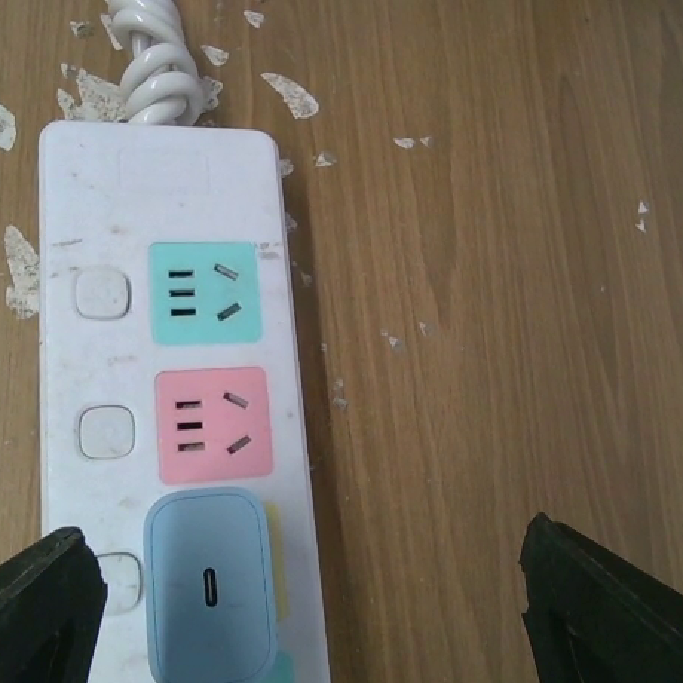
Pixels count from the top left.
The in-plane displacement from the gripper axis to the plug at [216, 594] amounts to 0.8 inches to the left and 1.2 inches down.
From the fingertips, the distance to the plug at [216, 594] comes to 1.6 inches.
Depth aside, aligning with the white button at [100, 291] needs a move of 2.5 inches to the left and 0.5 inches up.
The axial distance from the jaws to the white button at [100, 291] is 3.7 inches.
